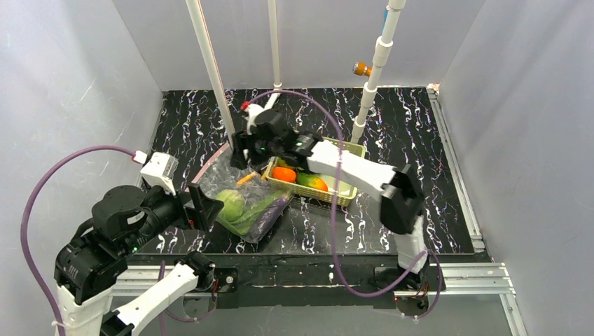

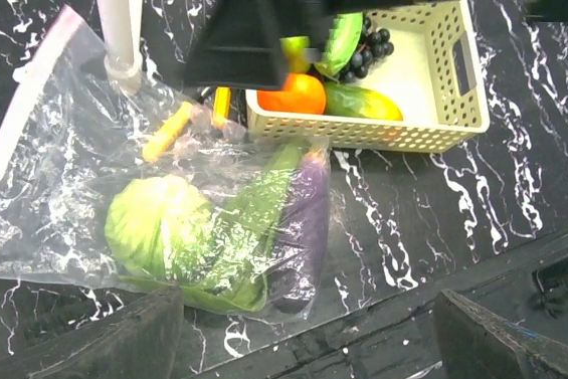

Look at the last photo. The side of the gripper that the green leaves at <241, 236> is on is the left.
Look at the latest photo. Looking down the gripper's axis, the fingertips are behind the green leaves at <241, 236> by 19.7 cm.
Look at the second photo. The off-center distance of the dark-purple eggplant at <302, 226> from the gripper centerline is 0.8 cm to the left.
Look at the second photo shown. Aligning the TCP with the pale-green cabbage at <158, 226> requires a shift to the left.
